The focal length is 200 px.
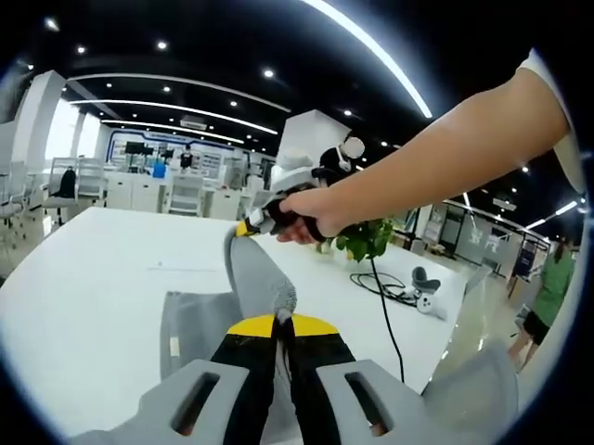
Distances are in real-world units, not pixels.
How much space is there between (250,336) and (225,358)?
0.020 metres

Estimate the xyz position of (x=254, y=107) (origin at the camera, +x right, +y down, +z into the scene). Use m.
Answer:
(-0.904, -2.970, 4.199)

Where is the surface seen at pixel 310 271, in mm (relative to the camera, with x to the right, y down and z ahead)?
(73, 170, 731)

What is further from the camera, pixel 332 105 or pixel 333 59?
pixel 332 105

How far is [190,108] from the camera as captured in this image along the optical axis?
424.9cm

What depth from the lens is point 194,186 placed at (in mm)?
2619

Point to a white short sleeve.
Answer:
(557, 88)

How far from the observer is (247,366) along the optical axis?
0.061 metres

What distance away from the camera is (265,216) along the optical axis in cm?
34.7

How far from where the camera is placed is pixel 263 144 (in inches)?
237.89

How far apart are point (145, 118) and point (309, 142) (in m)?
5.535

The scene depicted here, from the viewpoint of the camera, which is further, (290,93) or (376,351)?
(290,93)

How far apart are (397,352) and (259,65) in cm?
375.0

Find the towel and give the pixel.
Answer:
[262, 284]

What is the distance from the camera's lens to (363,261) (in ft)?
3.300

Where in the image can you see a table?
(102, 278)

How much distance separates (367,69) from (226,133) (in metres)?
4.877

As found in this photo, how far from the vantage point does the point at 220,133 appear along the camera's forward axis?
5.601m

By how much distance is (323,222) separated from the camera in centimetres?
29.8
